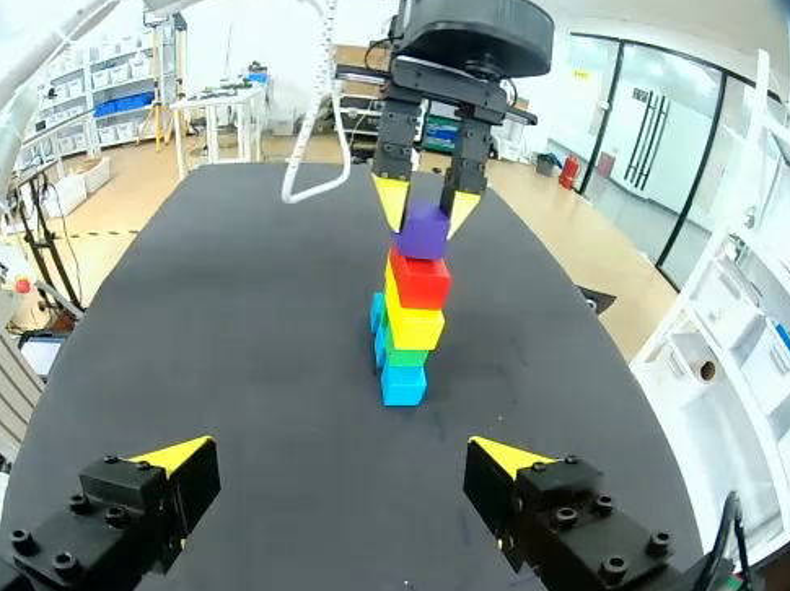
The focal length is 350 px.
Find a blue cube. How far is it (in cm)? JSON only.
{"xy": [403, 383], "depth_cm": 26.9}
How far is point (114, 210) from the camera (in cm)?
200.8
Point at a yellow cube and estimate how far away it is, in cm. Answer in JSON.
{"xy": [414, 326], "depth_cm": 23.8}
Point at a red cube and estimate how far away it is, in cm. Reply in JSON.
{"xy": [421, 280], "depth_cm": 22.6}
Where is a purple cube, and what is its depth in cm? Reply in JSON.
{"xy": [421, 240], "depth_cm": 22.2}
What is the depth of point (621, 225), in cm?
305.6
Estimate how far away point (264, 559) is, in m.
0.182
